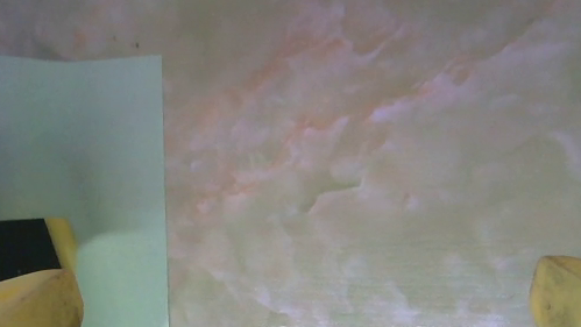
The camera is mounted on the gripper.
### Tell me the distance from the camera to the paper seen at (68,130).
(a) 10.1 inches (b) 5.8 inches (c) 17.6 inches
a

### how far ahead of the gripper tips is the marble along its axis
(a) 2.9 inches (b) 4.2 inches (c) 2.0 inches (d) 1.4 inches
b

### What's the left-right separation from the fingertips to the marble?
(a) right: 1.6 inches (b) left: 1.6 inches
a

### In the eye-in-hand camera, how far vertically is the marble from the gripper's approach line?
(a) down: 1.1 inches (b) up: 1.1 inches
b

### How far sideways must you move the gripper to be aligned with the paper seen at (68,130)?
(a) right: 5.2 inches (b) left: 5.2 inches
b

